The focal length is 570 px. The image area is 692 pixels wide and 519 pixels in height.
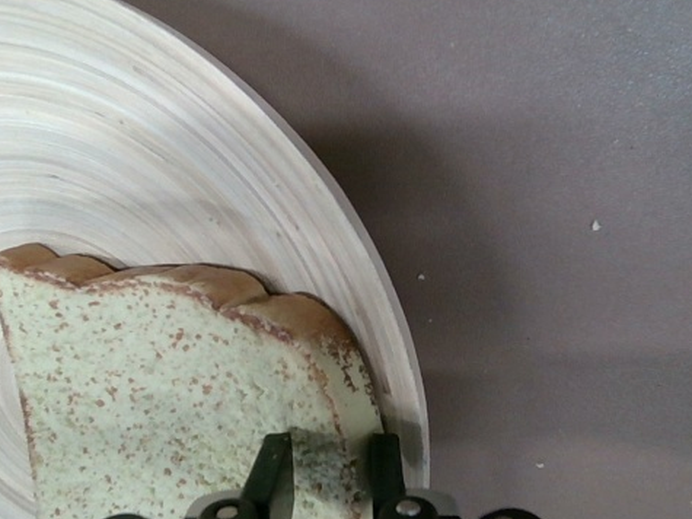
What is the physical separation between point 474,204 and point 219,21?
0.106 metres

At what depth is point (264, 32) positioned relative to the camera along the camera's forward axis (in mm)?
188

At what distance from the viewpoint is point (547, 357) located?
0.615 ft

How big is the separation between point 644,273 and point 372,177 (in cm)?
9.2

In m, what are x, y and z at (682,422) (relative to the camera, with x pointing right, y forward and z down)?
(0.111, 0.181, 0.054)

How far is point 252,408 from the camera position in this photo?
17.1cm

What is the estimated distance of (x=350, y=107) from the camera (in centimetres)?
18.6

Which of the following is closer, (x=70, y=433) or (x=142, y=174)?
(x=142, y=174)

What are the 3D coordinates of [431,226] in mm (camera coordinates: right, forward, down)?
(29, 188, -11)

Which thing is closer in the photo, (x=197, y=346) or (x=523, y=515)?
(x=523, y=515)

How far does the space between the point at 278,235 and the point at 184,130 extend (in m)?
0.042

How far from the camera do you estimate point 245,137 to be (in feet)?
0.522

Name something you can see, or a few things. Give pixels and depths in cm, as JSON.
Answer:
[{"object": "bread", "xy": [159, 375], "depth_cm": 18.6}]

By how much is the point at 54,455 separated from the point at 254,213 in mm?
128

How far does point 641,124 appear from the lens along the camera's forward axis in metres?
0.164

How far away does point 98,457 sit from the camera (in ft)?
0.677

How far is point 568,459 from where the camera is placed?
194 millimetres

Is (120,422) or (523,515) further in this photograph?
(120,422)
